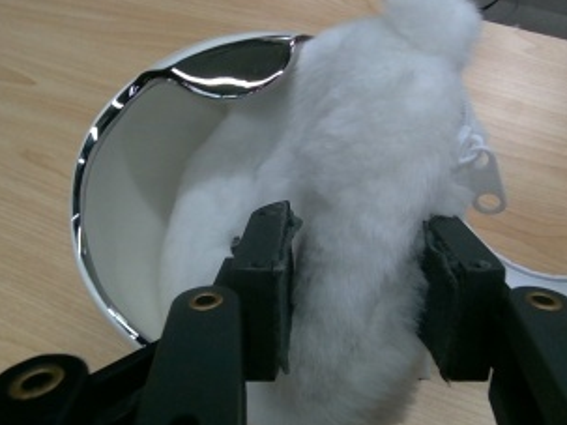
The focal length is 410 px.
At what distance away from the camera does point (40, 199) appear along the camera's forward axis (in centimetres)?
25.6

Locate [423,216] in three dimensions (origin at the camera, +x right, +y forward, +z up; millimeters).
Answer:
(31, 87, -1)

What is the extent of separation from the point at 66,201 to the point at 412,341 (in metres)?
0.23

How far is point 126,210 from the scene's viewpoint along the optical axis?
17.2cm

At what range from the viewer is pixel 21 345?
0.21 meters

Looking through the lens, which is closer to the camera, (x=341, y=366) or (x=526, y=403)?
(x=526, y=403)

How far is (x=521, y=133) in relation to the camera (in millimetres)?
261

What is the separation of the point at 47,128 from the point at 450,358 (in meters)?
0.29

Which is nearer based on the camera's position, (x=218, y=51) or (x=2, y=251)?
(x=218, y=51)

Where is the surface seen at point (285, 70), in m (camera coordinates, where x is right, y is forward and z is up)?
(0.001, 0.134, 0.047)

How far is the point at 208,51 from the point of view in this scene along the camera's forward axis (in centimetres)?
13.7

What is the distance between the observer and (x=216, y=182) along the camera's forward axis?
159 mm

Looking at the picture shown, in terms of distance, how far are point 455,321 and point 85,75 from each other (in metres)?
0.32

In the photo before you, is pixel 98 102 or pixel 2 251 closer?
pixel 2 251

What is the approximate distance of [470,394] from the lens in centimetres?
18.5

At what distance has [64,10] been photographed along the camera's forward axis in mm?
349

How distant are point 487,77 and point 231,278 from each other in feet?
0.95
